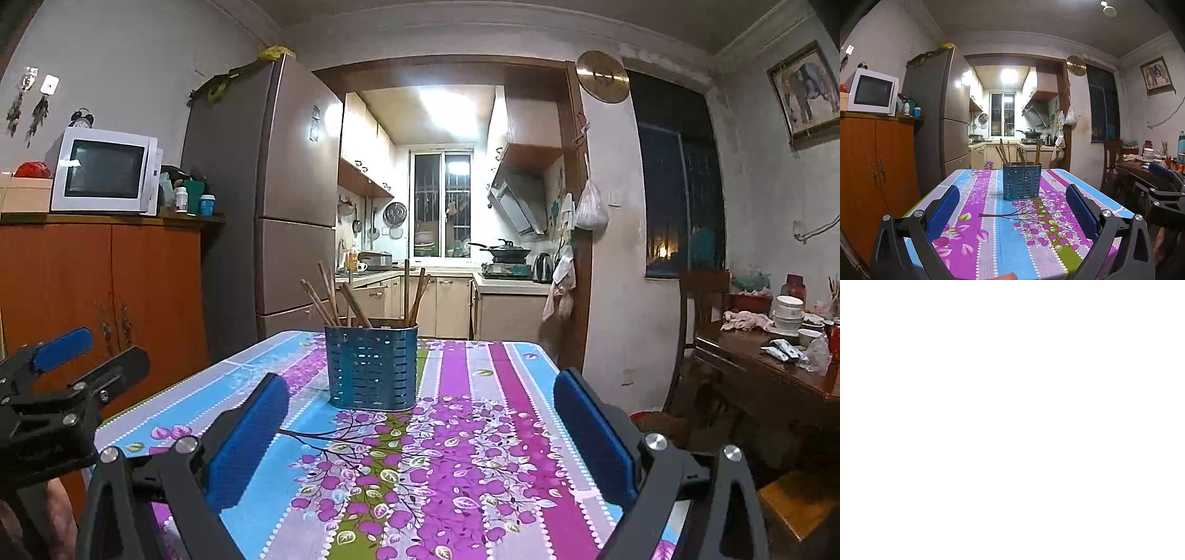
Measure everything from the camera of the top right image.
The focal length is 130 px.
In this image, which is closer: the holder at pixel (1022,182) or the tablecloth at pixel (991,248)?
the tablecloth
Does the holder at pixel (1022,182) stretch wider than 20 centimeters? Answer yes or no.
no
